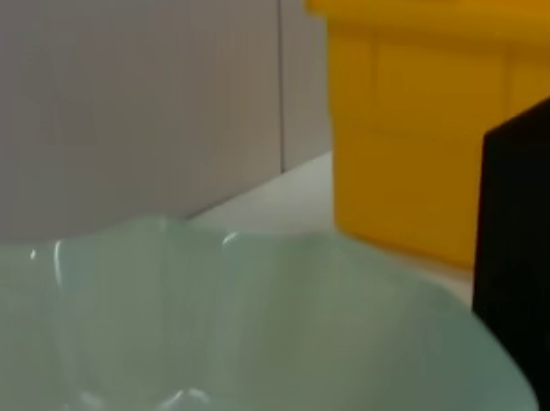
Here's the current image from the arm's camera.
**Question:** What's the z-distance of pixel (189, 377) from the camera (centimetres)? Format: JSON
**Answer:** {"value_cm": 38.2}

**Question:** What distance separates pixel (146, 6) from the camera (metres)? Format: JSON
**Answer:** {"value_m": 0.495}

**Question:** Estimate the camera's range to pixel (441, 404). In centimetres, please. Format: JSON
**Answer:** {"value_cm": 31.5}

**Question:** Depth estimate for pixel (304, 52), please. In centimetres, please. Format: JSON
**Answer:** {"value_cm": 60.0}

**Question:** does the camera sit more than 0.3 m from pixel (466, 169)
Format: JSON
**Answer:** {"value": true}

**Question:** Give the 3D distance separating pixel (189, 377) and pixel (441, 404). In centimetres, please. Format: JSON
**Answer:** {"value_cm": 10.2}

